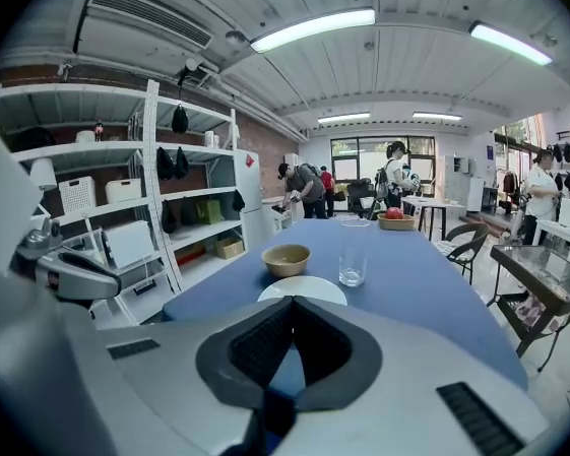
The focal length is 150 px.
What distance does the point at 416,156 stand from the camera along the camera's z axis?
3.615 metres

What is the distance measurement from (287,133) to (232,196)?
302.8cm

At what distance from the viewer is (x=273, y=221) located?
9.421 feet

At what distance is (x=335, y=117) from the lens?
2912 millimetres

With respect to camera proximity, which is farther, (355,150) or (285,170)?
(355,150)

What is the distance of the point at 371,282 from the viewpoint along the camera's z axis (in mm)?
293

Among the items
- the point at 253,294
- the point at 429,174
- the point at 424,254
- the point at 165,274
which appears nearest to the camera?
the point at 253,294

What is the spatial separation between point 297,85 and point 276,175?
2122 mm

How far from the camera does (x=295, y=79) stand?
204.6 centimetres

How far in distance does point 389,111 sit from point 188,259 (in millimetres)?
5391

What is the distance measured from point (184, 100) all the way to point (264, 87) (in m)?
1.512

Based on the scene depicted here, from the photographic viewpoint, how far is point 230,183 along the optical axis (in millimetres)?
1871

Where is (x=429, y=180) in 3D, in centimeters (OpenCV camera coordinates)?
(456.5, -148.7, 358.5)

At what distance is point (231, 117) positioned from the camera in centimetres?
155.8

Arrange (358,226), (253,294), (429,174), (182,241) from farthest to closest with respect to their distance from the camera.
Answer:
1. (429,174)
2. (182,241)
3. (253,294)
4. (358,226)

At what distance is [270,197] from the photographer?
3.656m

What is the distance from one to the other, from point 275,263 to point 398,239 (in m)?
0.460

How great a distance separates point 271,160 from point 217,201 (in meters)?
2.252

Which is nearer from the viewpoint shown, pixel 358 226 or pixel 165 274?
pixel 358 226

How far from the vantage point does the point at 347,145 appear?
4.557 metres

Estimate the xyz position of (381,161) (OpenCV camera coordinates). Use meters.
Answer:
(3.137, -2.148, 4.213)

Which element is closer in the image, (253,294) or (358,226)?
(358,226)

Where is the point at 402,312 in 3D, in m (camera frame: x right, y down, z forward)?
(0.196, 0.145, 0.200)
